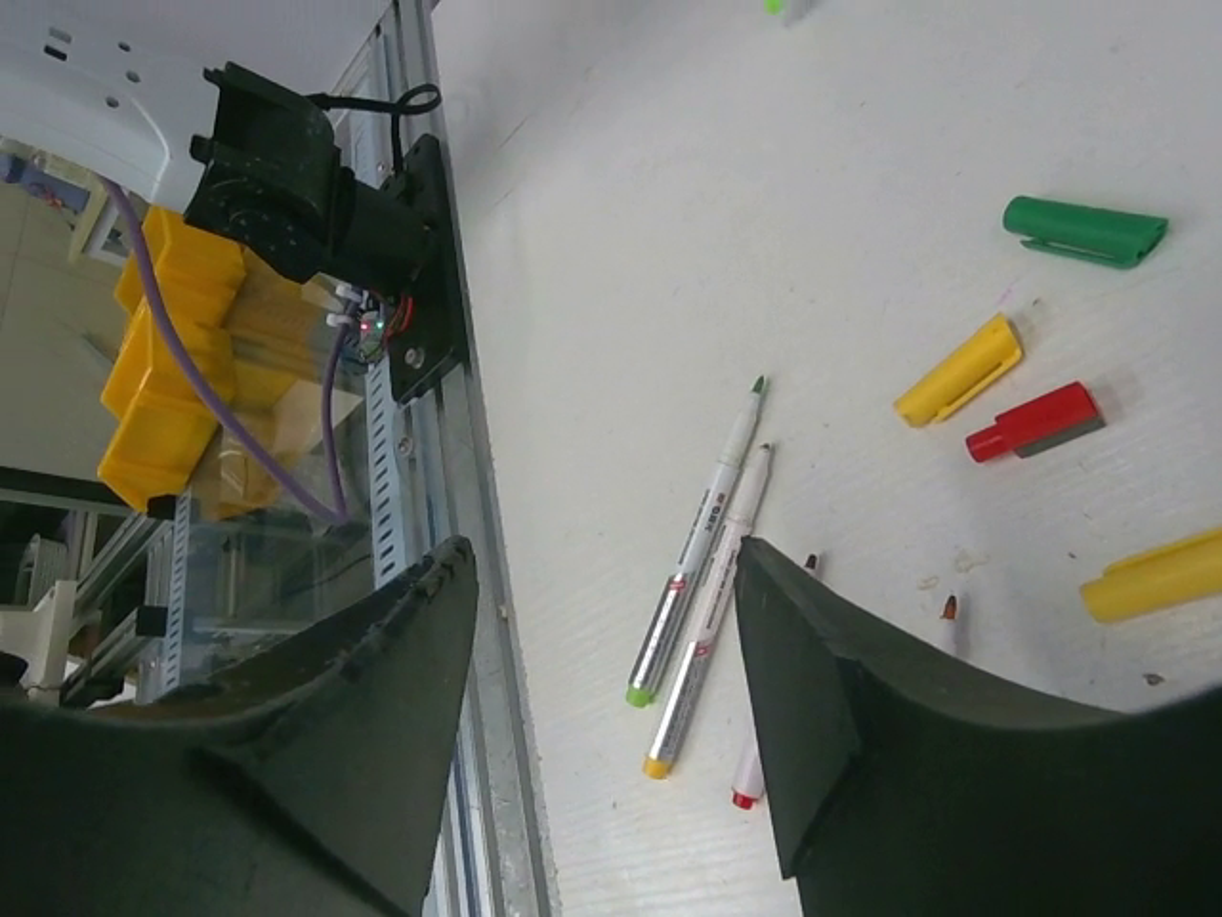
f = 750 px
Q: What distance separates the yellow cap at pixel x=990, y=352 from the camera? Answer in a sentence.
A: It's roughly 0.221 m from the lens.
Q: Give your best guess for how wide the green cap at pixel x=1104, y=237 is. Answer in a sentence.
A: I'd estimate 0.015 m.
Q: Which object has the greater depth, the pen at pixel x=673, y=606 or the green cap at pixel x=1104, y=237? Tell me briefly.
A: Looks like the pen.
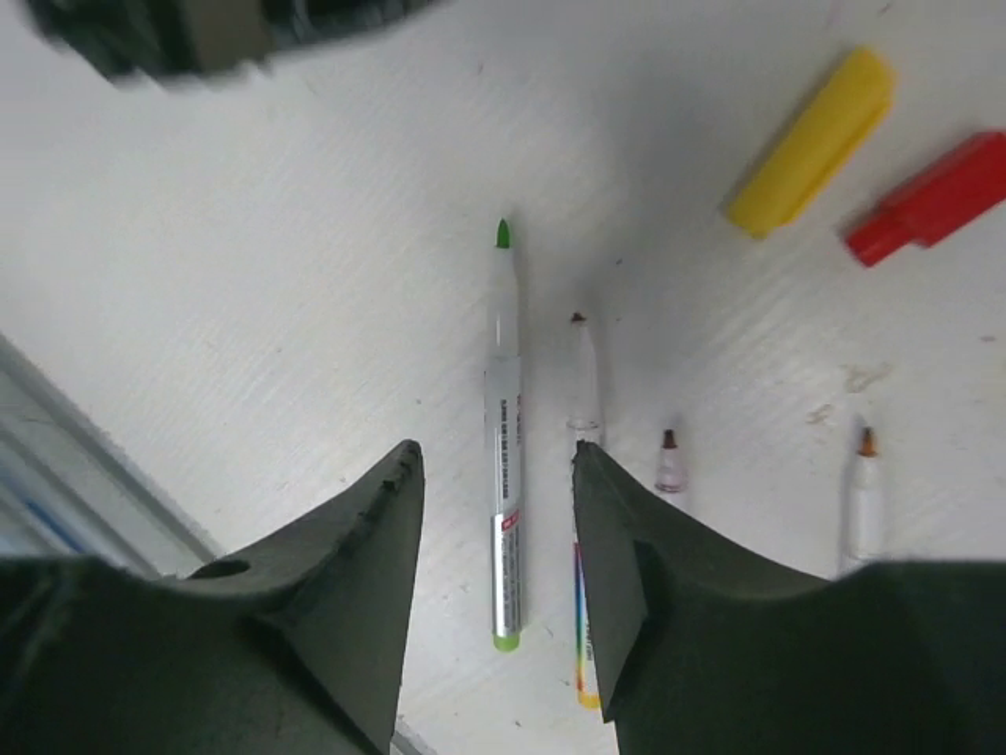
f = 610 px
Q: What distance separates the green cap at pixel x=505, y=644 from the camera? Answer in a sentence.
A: It's roughly 0.199 m from the lens.
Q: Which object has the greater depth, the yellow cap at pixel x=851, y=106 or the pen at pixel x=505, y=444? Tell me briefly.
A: Looks like the pen.
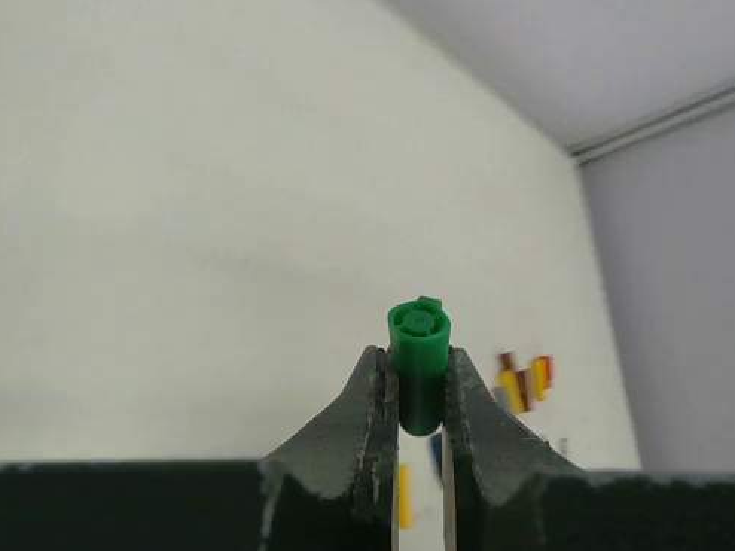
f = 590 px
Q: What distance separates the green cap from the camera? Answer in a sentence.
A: It's roughly 0.123 m from the lens.
